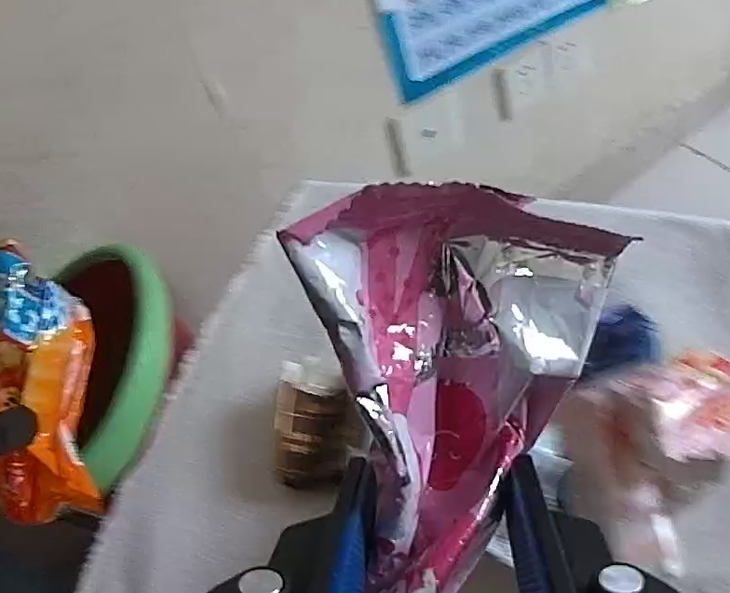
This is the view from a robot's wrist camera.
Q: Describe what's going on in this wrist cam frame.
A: The gripper is holding a shiny pink and silver wrapper above a table with a pale cloth on it. A few blurry items lie on the cloth behind it, and a green-rimmed container is off to the left with an orange packet in front of it. A wall with outlets and a blue-bordered sheet is in the background.
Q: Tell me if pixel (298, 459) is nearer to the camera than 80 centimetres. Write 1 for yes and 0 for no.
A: 1
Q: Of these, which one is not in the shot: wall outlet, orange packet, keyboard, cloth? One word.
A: Keyboard
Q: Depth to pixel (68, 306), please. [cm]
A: ~25.4 centimetres
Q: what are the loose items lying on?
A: A pale cloth on a table
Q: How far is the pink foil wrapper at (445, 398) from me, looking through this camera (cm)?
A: ~11.6 centimetres
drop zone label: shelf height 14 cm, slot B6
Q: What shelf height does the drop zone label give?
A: The label gives a shelf height of 14 cm.
